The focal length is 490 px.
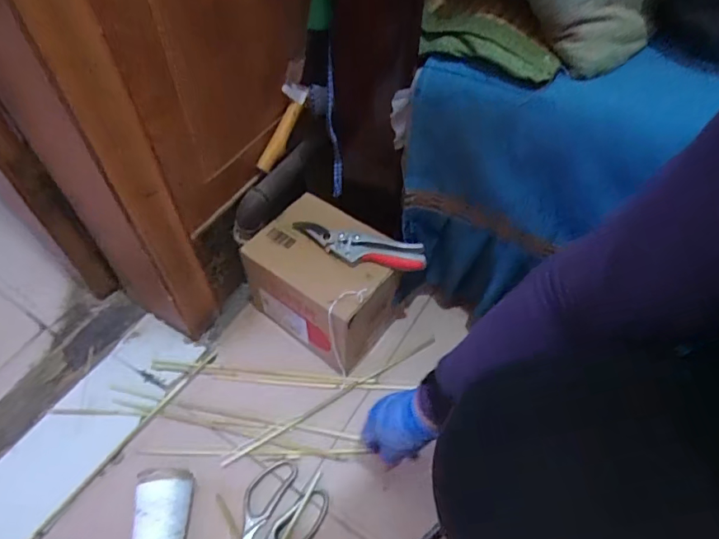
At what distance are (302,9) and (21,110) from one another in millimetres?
422

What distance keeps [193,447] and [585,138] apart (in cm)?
63.4

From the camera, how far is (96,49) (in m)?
0.447

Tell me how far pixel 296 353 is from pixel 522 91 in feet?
1.626

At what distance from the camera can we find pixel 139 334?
80.2 centimetres

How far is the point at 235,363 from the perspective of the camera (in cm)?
76.9

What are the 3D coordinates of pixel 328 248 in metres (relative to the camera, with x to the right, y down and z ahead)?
(-0.045, -0.030, 0.695)

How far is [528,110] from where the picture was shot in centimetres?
51.4

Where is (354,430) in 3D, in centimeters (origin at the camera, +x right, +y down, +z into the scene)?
(-0.7, 23.0, 70.0)

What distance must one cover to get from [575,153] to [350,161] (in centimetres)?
40.8

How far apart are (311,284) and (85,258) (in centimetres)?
39.4

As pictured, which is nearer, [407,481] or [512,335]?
[512,335]

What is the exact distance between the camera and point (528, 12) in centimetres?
50.7

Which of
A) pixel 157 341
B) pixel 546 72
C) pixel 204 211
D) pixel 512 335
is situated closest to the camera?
pixel 512 335

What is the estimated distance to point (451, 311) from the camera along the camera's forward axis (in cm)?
83.1

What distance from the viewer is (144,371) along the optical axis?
0.759m

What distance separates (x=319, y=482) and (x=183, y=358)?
0.969ft

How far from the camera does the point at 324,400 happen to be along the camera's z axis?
2.398ft

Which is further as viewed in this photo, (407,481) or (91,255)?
(91,255)

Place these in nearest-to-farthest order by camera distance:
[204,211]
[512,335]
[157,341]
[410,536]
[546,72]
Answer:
[512,335] → [546,72] → [410,536] → [204,211] → [157,341]

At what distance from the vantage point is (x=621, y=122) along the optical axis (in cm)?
52.4

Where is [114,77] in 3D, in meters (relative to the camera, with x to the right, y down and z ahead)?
(-0.246, -0.193, 0.479)

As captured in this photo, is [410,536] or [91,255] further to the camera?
[91,255]
